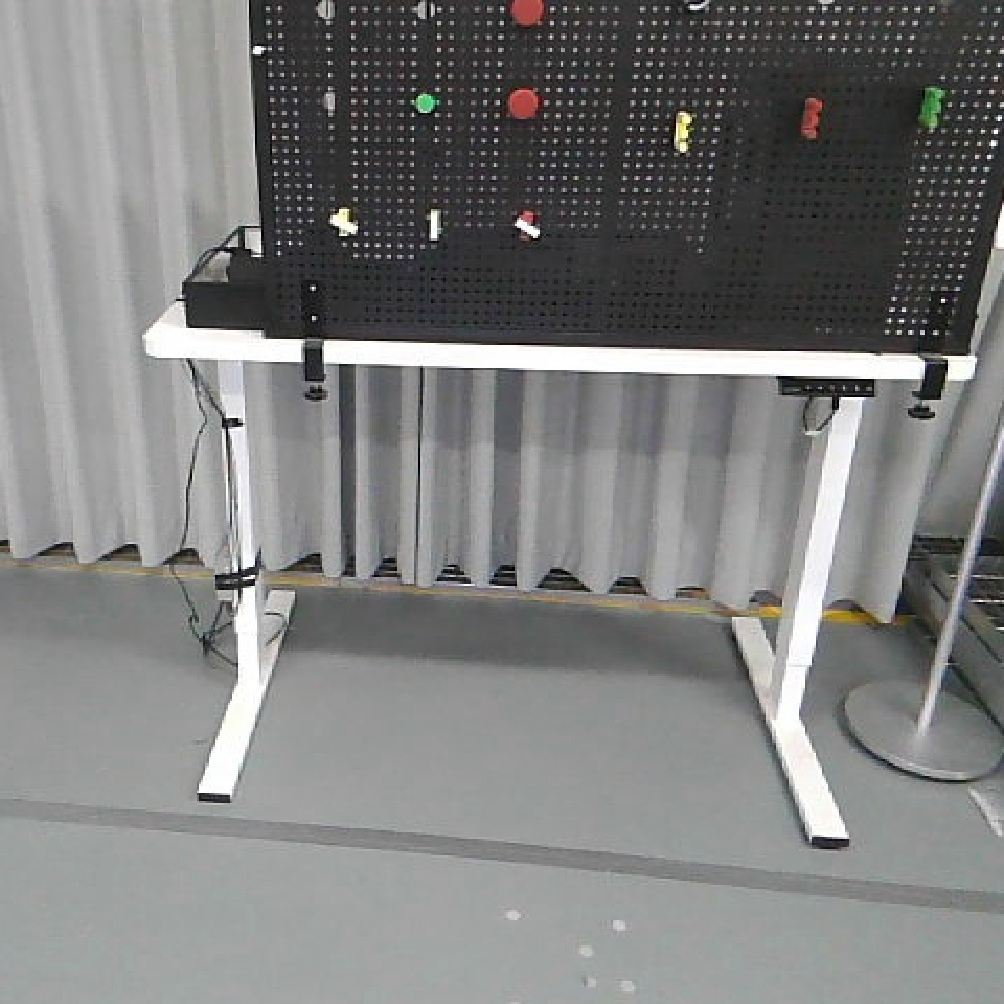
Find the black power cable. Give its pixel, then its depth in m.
(206, 408), 2.284 m
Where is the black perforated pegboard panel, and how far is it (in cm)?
(636, 172), 138.4 cm
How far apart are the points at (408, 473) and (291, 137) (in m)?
1.04
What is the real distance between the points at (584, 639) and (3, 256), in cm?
156.1
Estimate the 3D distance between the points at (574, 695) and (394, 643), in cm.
41.1
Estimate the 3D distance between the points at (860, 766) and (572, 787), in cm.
53.5
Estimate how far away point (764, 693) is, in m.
2.09
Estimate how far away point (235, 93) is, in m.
2.06
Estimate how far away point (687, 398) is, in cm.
216.8
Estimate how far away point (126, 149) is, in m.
2.16
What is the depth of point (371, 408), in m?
2.29
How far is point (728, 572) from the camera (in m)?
2.33
